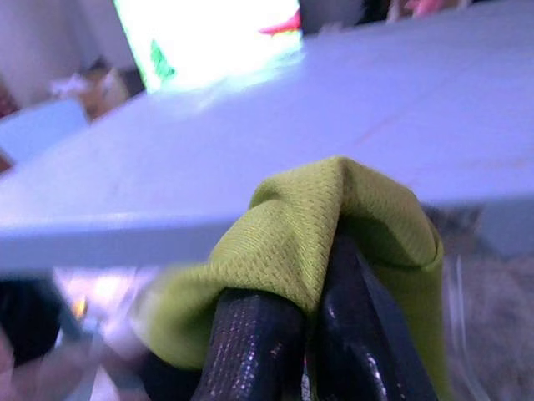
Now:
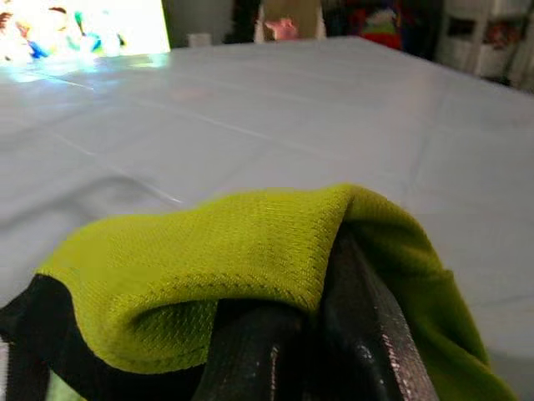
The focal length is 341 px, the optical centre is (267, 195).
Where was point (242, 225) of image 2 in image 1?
moved
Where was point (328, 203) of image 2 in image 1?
moved
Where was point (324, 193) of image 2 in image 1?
moved
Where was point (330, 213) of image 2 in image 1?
moved
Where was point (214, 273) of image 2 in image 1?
moved
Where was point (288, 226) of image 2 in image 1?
moved
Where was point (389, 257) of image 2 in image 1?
on the gripper
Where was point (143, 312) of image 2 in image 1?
on the gripper
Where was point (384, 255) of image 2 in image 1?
on the gripper
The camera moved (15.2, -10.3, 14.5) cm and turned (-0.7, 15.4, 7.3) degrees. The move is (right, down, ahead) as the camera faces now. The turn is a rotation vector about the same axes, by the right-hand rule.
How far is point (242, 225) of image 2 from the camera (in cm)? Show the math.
Match in image 1: it moved, so can't triangulate
Depth: about 7.4 cm
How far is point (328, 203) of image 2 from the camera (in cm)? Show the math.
Match in image 1: it moved, so can't triangulate
Depth: about 7.5 cm
